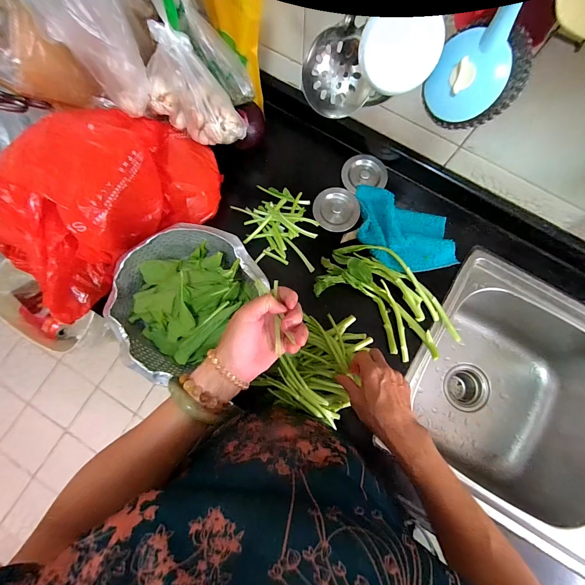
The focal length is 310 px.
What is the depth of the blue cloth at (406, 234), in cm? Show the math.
Endpoints: (360, 214), (458, 261)
Physical size ≈ 20.0 cm
Size in the image = √((458 − 360)² + (261 − 214)²) = 109 px
Depth = focal length × physical size ÷ size in the image = 310 × 20.0 ÷ 109 = 56.9 cm
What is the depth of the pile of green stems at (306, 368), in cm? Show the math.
Endpoints: (351, 315), (295, 408)
Physical size ≈ 18.1 cm
Size in the image = √((351 − 295)² + (408 − 315)²) = 109 px
Depth = focal length × physical size ÷ size in the image = 310 × 18.1 ÷ 109 = 51.5 cm
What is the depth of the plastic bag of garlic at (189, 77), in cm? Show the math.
Endpoints: (147, 22), (234, 142)
Physical size ≈ 21.2 cm
Size in the image = √((234 − 147)² + (142 − 22)²) = 148 px
Depth = focal length × physical size ÷ size in the image = 310 × 21.2 ÷ 148 = 44.4 cm
